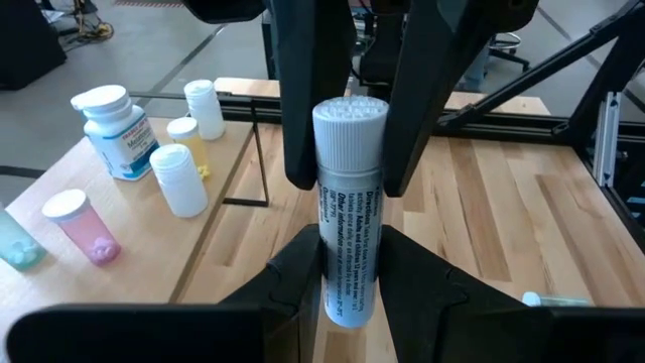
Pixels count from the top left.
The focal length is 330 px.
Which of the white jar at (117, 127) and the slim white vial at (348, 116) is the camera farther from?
the white jar
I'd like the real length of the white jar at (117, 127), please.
9.1 cm
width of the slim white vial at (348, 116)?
1.7 cm
